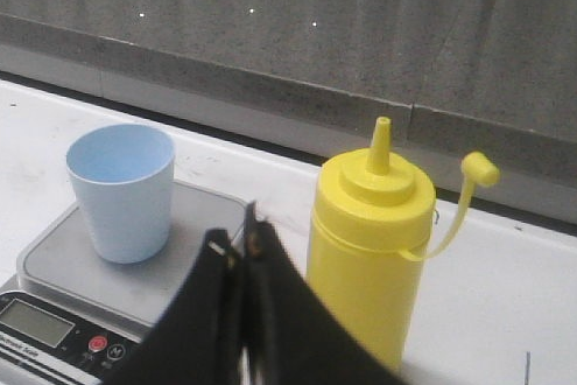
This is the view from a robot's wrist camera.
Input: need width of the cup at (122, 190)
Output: 6.5 cm.
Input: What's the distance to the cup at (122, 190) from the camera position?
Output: 37.1 cm.
